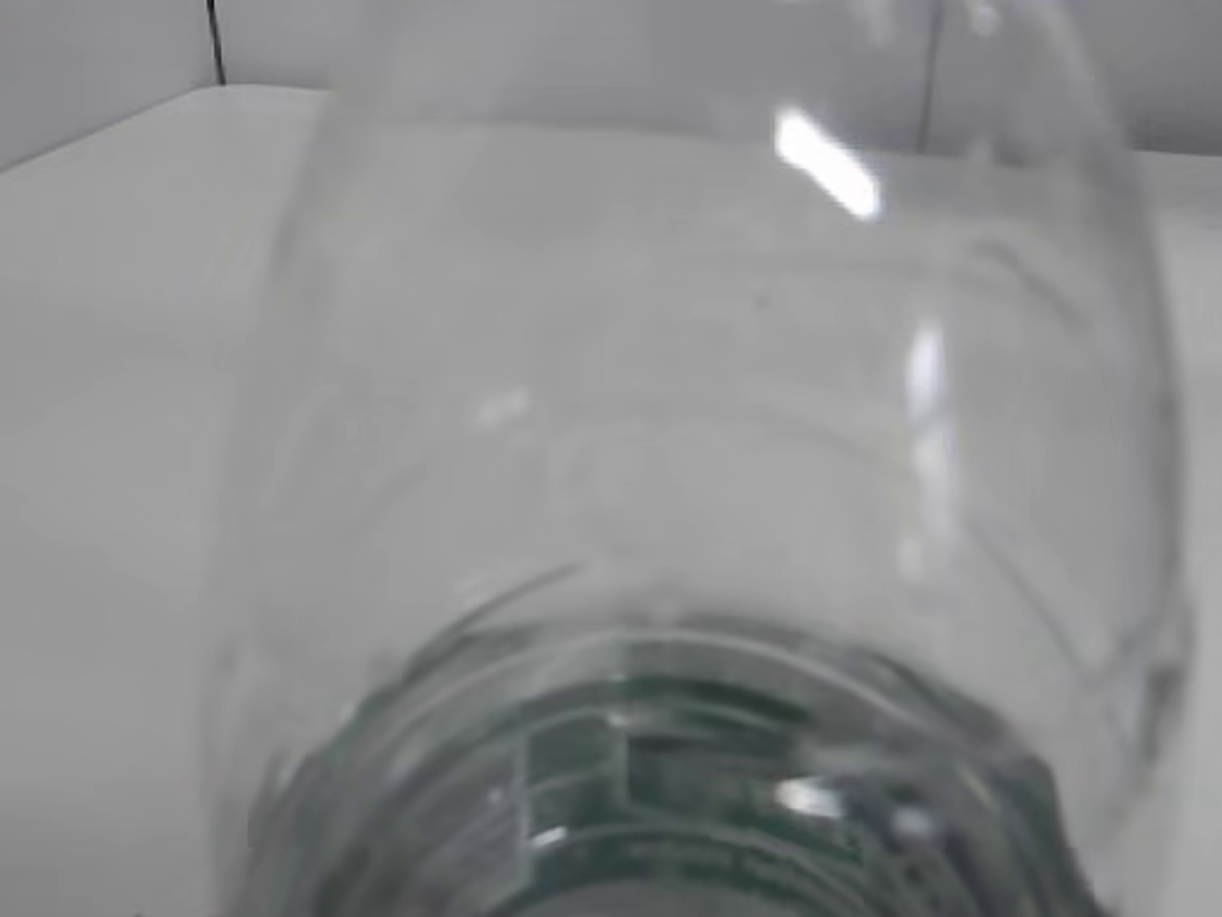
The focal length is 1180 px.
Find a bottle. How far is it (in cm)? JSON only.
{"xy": [807, 419], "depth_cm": 31.0}
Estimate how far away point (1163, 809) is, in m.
0.201
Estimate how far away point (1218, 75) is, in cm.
55.0
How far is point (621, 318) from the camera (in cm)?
35.3
